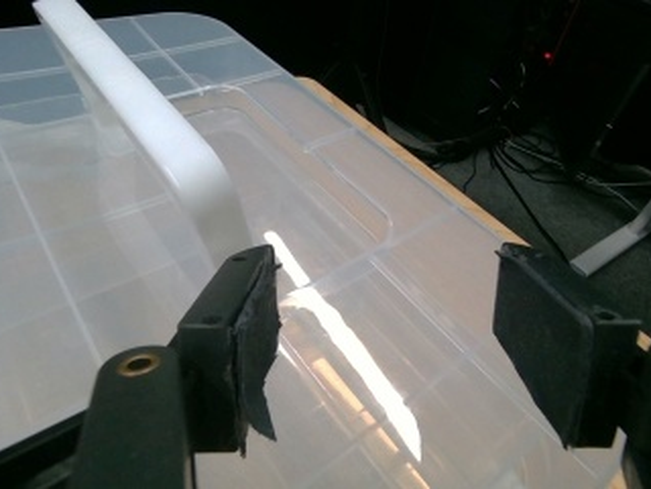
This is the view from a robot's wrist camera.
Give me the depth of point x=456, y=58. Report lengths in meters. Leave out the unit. 1.46
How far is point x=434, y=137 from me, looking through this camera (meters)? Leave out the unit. 1.68
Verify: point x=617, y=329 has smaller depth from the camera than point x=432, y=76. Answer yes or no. yes
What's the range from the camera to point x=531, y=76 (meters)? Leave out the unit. 1.70
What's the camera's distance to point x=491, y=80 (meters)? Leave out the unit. 1.47
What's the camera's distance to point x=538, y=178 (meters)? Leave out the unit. 1.62
